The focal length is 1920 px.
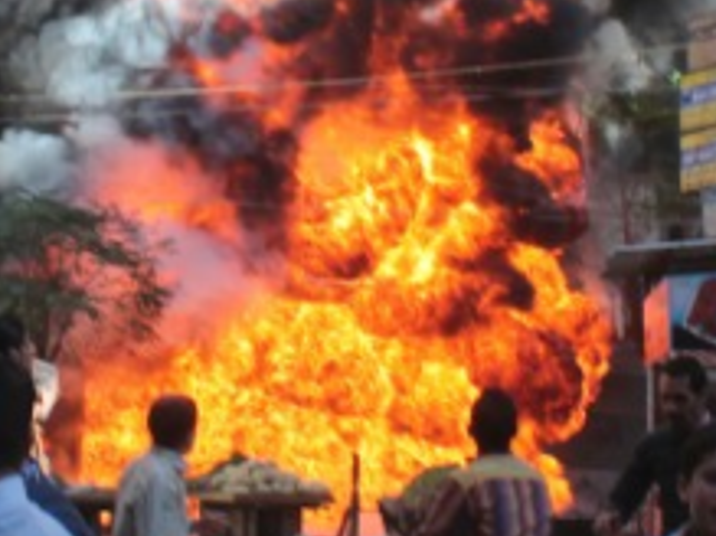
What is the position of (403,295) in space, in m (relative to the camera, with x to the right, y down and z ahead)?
(0.77, 0.47, 32.50)

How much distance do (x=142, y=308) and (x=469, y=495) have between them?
70.6 feet

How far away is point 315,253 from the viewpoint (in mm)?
33095

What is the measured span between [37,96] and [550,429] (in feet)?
34.1

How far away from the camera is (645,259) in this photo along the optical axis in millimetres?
24478

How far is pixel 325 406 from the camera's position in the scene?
102 feet

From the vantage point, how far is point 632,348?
34774 mm

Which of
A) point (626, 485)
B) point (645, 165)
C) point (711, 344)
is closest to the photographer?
point (626, 485)

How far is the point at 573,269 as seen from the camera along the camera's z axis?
34806 mm

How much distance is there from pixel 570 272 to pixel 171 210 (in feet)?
24.7

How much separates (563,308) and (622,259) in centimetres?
887

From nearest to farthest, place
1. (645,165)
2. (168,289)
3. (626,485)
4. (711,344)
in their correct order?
(626,485), (711,344), (168,289), (645,165)

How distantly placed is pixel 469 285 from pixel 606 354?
3.04 metres

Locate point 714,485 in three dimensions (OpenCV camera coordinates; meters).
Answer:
(0.81, 0.50, 4.38)

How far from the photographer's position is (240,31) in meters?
33.3

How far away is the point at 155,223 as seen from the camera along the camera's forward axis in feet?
104

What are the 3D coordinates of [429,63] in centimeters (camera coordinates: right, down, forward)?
(130, -370, 3481)

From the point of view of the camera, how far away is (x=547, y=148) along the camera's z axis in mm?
34367

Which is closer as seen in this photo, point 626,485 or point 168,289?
point 626,485

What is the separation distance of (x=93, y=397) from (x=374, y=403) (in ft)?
14.9

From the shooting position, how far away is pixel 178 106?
32.8m

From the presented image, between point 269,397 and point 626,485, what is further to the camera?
point 269,397

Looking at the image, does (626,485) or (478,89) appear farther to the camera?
(478,89)
